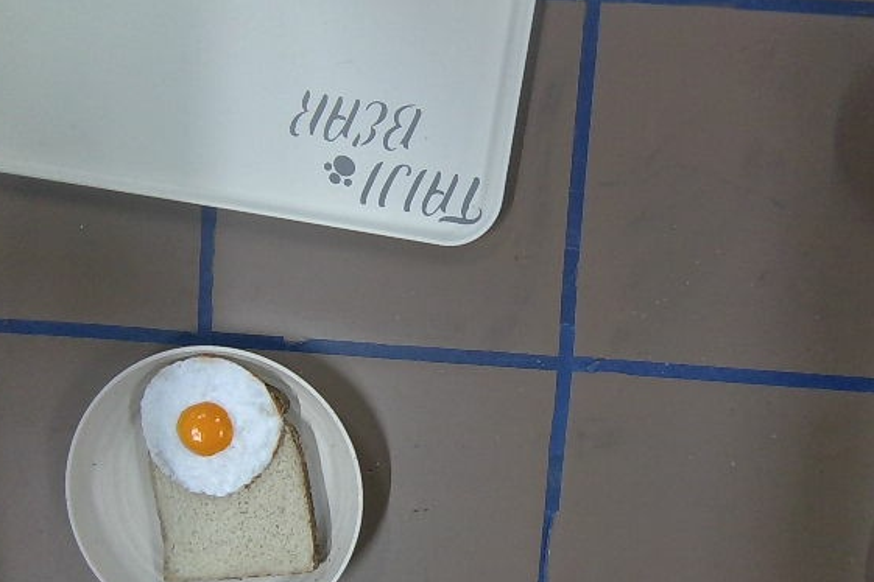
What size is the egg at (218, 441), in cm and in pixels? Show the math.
Physical size ≈ 9.1 cm
Opposite edges: (179, 362), (241, 486)
Size in the image = √((241 − 179)² + (486 − 362)²) = 139 px
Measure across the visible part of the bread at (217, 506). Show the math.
Physical size ≈ 10.6 cm
Opposite edges: (159, 514), (310, 495)
Size in the image = √((310 − 159)² + (514 − 495)²) = 152 px
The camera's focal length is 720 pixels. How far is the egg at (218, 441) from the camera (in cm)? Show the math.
Depth = focal length × physical size ÷ size in the image = 720 × 9.1 ÷ 139 = 47.1 cm
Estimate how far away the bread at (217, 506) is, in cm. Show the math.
Depth = focal length × physical size ÷ size in the image = 720 × 10.6 ÷ 152 = 50.2 cm
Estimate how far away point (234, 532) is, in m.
0.491
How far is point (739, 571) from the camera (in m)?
0.495
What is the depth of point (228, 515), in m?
0.491
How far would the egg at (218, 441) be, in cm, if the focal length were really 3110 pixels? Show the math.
Depth = focal length × physical size ÷ size in the image = 3110 × 9.1 ÷ 139 = 203.6 cm
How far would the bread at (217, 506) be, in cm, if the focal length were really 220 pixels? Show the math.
Depth = focal length × physical size ÷ size in the image = 220 × 10.6 ÷ 152 = 15.3 cm
